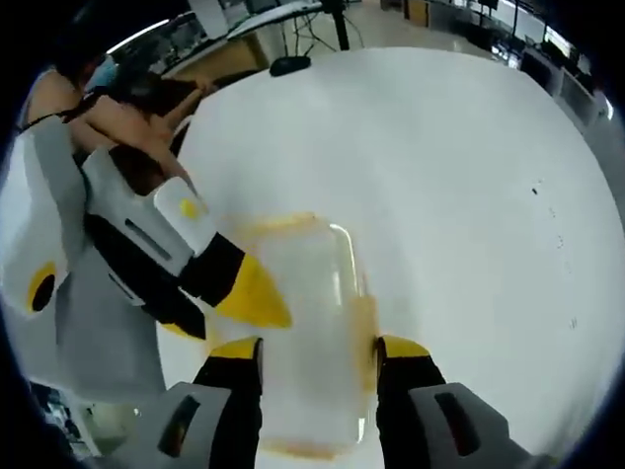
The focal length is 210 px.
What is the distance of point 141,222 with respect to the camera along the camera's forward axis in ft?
0.19

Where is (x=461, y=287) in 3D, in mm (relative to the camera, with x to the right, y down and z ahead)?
(148, 52, 164)

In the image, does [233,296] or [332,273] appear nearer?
[233,296]

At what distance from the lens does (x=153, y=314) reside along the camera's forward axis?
105mm

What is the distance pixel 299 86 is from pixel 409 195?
1.026 ft

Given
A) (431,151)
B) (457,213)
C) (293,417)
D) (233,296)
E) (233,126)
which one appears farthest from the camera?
(233,126)

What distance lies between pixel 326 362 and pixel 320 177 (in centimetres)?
20.4

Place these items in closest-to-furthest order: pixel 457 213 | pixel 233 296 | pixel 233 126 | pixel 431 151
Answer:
pixel 233 296
pixel 457 213
pixel 431 151
pixel 233 126

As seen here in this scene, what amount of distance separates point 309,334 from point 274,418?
113mm

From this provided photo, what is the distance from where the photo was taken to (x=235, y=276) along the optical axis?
79 mm

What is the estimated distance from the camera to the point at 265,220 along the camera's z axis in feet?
0.79

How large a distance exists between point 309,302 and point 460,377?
0.591 feet

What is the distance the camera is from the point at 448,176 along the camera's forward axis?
0.21 metres

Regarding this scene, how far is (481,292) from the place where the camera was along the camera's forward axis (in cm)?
15.6

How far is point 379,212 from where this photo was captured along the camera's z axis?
212 millimetres

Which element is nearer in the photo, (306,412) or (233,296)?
(233,296)

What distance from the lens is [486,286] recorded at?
15.6cm

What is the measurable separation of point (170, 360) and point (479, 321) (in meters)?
0.39

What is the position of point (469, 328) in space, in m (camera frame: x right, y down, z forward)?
(0.155, 0.092, 0.148)

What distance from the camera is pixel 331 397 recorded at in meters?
0.16

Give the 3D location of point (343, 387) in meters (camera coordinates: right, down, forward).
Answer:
(0.028, 0.146, 0.159)

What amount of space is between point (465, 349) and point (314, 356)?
0.15 m

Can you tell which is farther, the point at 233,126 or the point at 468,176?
the point at 233,126
